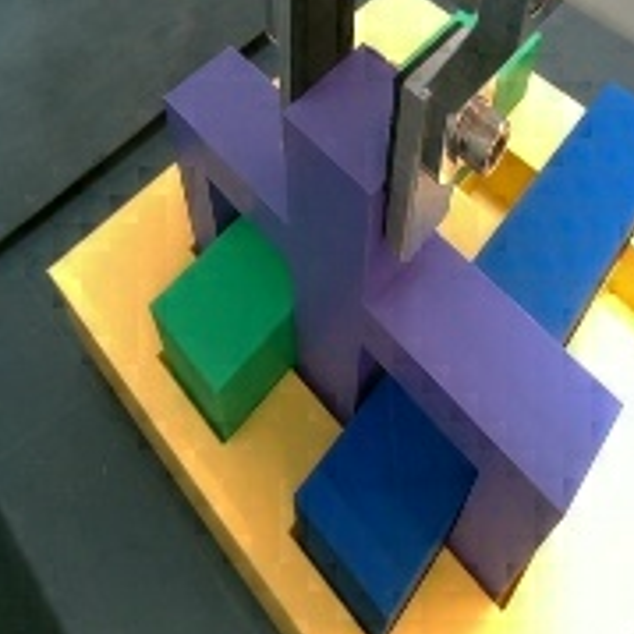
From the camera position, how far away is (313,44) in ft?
0.44

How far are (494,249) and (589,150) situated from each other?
0.06 metres

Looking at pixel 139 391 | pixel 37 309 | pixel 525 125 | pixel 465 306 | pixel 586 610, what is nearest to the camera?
pixel 465 306

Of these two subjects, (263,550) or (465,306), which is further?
(263,550)

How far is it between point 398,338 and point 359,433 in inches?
1.19

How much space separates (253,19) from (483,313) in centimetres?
27.6

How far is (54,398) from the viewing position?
0.27 m

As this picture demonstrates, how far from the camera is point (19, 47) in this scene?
295 mm

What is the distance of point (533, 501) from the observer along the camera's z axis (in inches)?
5.39

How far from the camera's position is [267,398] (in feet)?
0.68

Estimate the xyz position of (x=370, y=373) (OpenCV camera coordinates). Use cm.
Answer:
(1.8, 1.4, 18.8)

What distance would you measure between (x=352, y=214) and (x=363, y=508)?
0.209 feet

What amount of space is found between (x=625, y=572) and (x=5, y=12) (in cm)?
34.1

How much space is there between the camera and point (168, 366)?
0.22 meters

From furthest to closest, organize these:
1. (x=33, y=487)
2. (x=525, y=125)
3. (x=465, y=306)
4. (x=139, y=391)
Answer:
1. (x=525, y=125)
2. (x=33, y=487)
3. (x=139, y=391)
4. (x=465, y=306)

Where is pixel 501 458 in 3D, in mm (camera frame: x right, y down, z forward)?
(46, 26, 138)

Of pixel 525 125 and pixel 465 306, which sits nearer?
pixel 465 306

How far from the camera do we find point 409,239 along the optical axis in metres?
0.13

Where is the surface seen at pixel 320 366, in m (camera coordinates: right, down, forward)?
(0.001, 0.013, 0.199)

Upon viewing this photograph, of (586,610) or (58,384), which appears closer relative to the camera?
(586,610)

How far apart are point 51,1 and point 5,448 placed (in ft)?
0.60

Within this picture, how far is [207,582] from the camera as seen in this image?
0.23 m

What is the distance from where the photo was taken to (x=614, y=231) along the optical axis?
0.20 m
